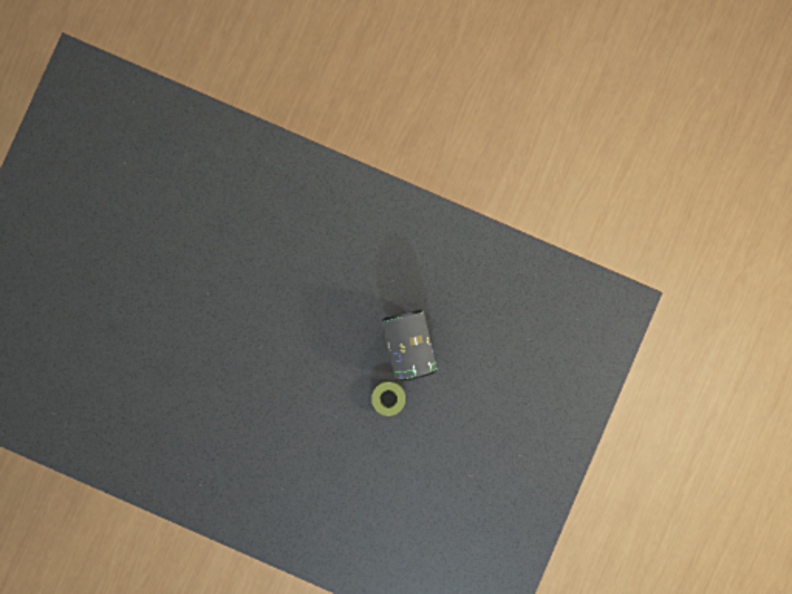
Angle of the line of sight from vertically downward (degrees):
1
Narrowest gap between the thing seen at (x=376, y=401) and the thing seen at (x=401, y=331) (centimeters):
1.3
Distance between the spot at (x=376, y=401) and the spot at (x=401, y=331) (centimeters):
14.3
